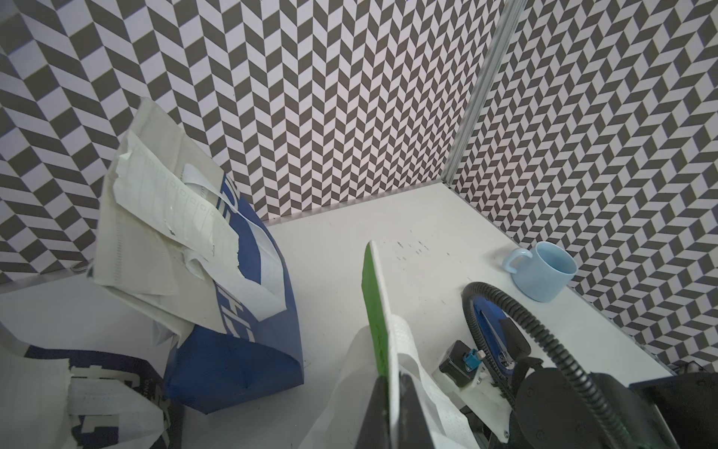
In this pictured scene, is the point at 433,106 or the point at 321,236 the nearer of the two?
the point at 321,236

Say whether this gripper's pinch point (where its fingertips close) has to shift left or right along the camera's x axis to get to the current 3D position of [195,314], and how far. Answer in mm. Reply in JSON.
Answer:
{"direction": "left", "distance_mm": 126}

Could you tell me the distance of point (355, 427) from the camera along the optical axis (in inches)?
4.65

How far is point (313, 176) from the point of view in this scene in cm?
55.5

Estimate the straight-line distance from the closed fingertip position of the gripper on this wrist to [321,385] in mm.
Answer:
297

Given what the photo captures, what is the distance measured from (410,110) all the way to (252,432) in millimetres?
632

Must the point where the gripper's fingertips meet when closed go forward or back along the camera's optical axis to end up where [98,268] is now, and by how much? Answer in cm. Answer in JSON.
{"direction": "forward", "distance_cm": 2.5}

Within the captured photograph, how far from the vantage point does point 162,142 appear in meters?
0.21

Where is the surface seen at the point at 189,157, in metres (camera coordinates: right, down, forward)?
(-0.183, -0.075, 0.239)

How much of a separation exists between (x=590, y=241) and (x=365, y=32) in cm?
64.0

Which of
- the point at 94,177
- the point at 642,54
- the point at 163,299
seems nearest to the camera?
the point at 163,299

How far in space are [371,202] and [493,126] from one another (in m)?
0.39

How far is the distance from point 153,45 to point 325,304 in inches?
15.53

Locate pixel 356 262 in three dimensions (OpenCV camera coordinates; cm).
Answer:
(-4.9, 4.1, 52.0)

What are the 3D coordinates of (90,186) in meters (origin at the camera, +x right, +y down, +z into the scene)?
(-0.405, -0.071, 0.350)

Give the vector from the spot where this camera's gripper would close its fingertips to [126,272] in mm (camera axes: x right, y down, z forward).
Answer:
(-137, -35, 39)

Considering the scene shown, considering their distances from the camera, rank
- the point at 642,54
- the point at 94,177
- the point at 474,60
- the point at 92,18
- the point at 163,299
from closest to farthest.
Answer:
the point at 163,299
the point at 92,18
the point at 94,177
the point at 642,54
the point at 474,60

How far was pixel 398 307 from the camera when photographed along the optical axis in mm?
463

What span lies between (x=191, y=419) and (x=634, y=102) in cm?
85.1

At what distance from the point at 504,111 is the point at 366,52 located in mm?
408

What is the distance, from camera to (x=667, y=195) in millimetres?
479

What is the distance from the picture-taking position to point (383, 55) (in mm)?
481

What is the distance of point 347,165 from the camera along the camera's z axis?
1.935 ft

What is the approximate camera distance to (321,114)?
1.578ft

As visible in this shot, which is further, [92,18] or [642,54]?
[642,54]

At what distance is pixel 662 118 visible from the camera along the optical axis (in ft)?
1.50

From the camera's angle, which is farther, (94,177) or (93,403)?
(94,177)
